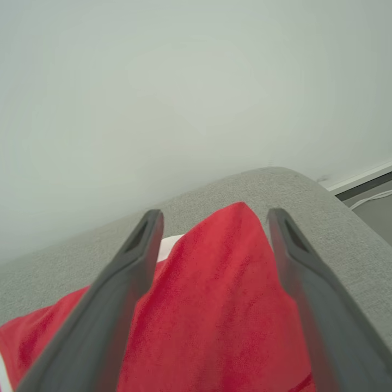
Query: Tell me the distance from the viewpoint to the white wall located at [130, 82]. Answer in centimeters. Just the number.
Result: 36.9
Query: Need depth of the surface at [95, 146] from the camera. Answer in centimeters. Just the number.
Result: 41.0
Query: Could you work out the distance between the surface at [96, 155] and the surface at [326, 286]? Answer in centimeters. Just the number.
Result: 40.5
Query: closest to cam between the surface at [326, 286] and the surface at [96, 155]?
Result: surface at [326, 286]
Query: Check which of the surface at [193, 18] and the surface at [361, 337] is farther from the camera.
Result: surface at [193, 18]
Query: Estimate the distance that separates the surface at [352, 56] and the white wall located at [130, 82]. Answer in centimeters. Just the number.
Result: 34.6
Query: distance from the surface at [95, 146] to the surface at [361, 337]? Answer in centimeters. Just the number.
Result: 41.3
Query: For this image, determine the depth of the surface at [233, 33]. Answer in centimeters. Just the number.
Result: 36.0
